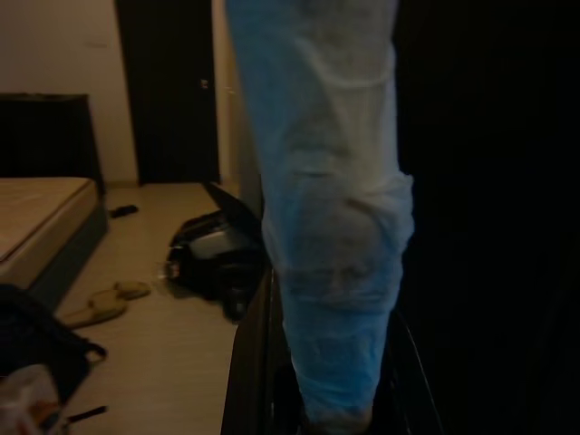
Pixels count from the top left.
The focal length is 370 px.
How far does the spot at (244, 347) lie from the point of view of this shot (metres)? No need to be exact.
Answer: It's 0.07 m away.
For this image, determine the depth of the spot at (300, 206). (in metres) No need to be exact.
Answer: Approximately 0.07 m.
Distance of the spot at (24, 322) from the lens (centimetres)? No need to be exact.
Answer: I'd say 101 cm.
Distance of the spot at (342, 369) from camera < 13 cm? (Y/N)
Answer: Y
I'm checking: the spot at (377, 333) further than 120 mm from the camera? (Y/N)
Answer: N
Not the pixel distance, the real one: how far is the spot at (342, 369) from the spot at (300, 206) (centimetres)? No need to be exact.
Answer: It comes to 3 cm.
